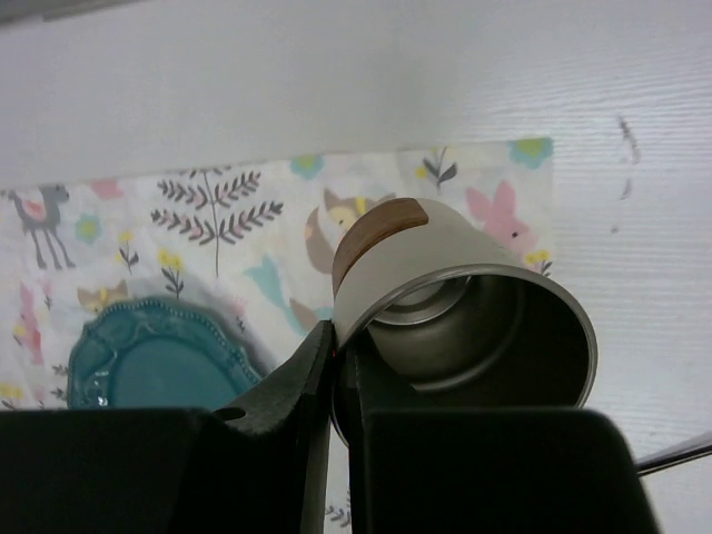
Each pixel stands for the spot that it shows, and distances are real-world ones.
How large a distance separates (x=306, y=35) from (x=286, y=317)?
19.0 centimetres

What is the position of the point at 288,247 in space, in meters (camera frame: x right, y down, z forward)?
(-0.049, -0.016, 0.308)

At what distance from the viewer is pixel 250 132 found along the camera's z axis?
0.30 meters

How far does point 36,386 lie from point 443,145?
1.410 feet

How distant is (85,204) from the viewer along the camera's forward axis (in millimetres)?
358

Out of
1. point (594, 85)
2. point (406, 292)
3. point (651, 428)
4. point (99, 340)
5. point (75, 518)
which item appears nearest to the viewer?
point (75, 518)

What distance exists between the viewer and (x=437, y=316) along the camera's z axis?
0.18 metres

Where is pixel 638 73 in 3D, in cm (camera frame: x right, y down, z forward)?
(14.8, -10.4, 23.0)

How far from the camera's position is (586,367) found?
13.5cm

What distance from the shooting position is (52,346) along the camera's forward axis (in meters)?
0.40

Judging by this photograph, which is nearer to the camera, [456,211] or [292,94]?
[456,211]

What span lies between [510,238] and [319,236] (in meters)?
0.12

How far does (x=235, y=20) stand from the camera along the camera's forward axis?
293 mm

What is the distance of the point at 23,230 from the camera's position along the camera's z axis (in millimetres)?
383

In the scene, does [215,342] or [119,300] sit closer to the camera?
[215,342]

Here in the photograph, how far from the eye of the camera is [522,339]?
161 mm

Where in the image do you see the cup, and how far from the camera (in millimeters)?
(478,323), 177 millimeters

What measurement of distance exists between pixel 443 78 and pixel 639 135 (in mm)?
112
